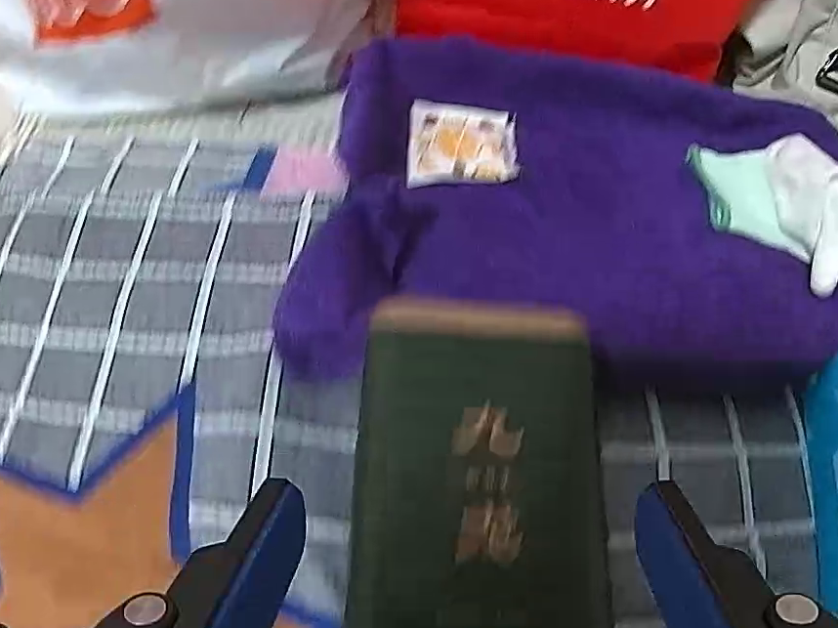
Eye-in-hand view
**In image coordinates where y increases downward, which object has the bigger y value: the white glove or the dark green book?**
the dark green book

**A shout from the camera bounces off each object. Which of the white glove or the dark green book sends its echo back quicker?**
the dark green book

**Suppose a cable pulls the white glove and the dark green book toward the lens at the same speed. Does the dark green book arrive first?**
yes

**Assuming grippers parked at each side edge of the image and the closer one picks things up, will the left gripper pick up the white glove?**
no

